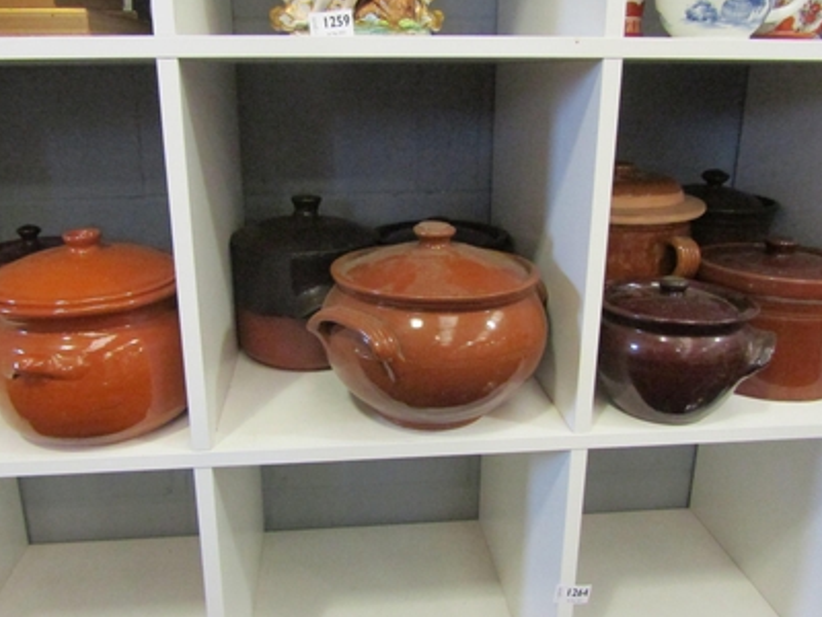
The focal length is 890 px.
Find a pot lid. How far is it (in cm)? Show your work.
Location: (436, 272)
Edges: (333, 268), (537, 274)
Span in the image = √((537 - 333)² + (274 - 268)²) = 204 px
Real span ≈ 20.6 cm
Distance from the camera = focal length × real span / span in the image = 890 × 20.6 / 204 = 89.9 cm
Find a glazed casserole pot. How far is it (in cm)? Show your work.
Location: (432, 328)
Edges: (309, 328), (545, 328)
Span in the image = 545 - 309 = 236 px
Real span ≈ 23.3 cm
Distance from the camera = focal length × real span / span in the image = 890 × 23.3 / 236 = 87.9 cm
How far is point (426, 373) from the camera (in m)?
0.866
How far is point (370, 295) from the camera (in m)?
0.883
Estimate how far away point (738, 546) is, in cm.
131.3
